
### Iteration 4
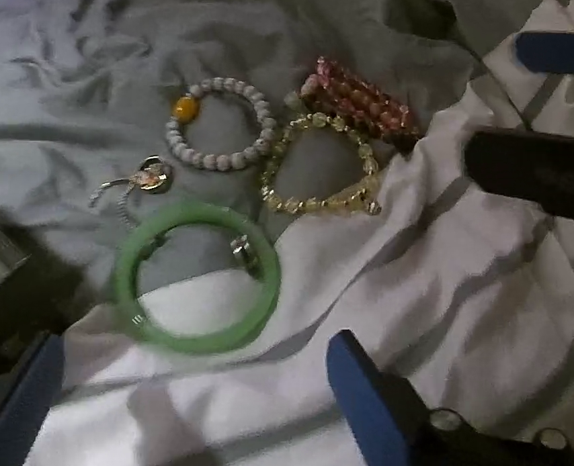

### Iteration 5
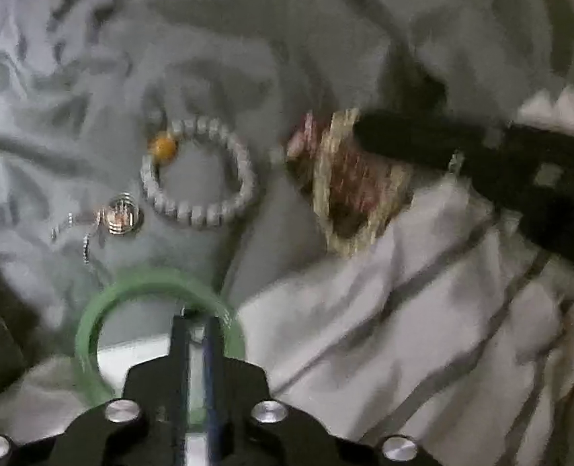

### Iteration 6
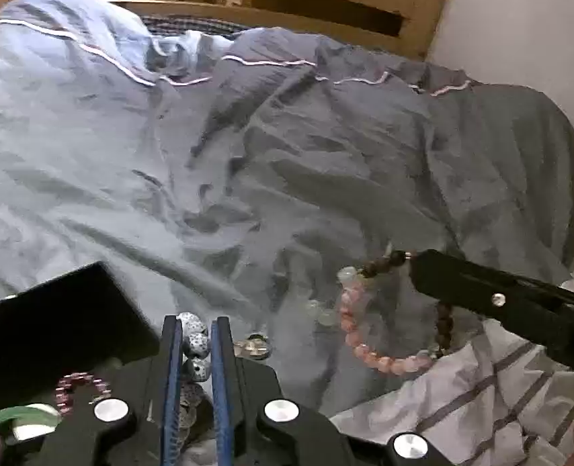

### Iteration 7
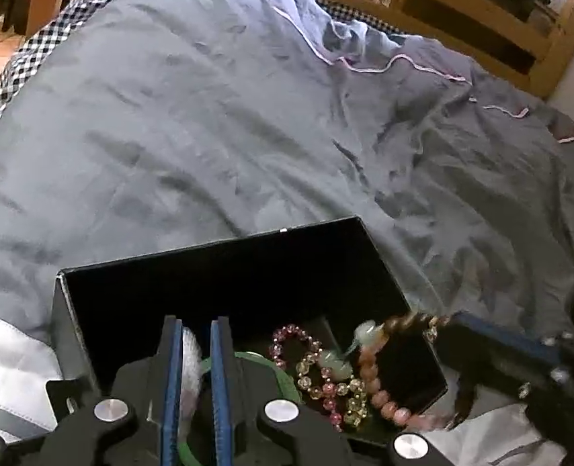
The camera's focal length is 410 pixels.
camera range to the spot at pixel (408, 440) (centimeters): 7
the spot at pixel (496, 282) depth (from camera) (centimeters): 36
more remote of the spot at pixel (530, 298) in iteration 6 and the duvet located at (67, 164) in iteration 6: duvet located at (67, 164) in iteration 6
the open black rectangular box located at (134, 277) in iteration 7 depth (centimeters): 16
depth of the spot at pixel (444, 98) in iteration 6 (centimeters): 79
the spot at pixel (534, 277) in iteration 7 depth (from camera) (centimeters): 41
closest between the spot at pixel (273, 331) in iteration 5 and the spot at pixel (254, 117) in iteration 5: spot at pixel (273, 331) in iteration 5
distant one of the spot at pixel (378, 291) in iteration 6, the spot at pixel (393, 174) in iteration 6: spot at pixel (393, 174) in iteration 6
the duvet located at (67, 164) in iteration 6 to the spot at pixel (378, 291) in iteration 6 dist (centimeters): 31
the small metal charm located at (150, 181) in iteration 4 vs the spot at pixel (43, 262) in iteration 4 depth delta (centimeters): 3
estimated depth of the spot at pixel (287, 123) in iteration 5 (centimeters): 25
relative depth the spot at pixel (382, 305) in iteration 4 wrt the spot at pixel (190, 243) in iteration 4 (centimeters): -4
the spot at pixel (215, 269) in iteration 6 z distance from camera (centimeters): 32
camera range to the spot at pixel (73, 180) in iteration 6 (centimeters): 32
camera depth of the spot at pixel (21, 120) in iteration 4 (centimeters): 21
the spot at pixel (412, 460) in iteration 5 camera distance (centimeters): 7
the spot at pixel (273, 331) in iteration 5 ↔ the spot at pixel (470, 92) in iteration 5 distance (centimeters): 23
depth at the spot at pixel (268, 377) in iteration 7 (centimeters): 10
